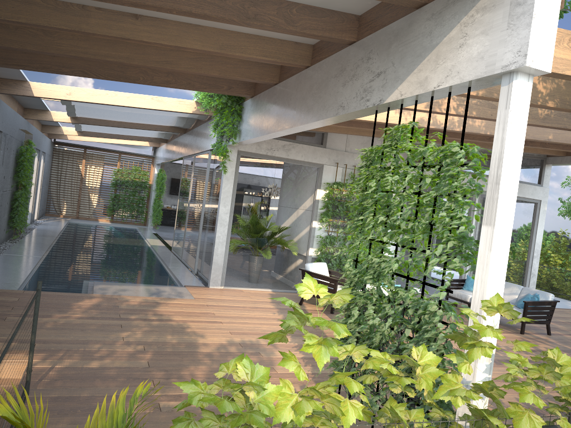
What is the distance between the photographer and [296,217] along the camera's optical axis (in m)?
9.93

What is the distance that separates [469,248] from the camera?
125 inches

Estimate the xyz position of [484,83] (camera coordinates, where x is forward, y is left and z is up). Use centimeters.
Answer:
(323, -130, 85)

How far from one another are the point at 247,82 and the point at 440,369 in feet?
21.0

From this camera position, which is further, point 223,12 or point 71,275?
point 71,275

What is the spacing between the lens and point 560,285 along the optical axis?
15.9m

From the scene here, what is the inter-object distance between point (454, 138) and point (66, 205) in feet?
56.4

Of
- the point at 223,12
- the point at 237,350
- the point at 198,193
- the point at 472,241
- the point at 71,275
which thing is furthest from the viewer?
the point at 198,193

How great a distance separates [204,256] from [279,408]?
29.1ft

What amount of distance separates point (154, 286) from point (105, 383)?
14.9 ft

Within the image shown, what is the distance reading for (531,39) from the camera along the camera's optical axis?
109 inches

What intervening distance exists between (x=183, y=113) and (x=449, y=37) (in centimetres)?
855

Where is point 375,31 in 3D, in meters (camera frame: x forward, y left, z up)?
(4.49, -0.82, 1.66)

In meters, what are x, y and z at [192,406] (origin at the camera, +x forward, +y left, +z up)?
(4.09, 0.77, -1.59)

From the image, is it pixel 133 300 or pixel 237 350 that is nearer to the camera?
pixel 237 350

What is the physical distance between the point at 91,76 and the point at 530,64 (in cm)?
615

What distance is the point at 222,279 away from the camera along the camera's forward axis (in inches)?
371

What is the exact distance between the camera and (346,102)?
15.9ft

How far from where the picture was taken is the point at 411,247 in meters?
3.75

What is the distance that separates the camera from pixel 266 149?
955 centimetres

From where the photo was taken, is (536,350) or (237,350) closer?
(237,350)

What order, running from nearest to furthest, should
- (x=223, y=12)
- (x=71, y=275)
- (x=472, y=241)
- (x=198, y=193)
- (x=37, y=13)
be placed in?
(x=472, y=241) → (x=223, y=12) → (x=37, y=13) → (x=71, y=275) → (x=198, y=193)

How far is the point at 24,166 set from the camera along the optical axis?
1229 cm
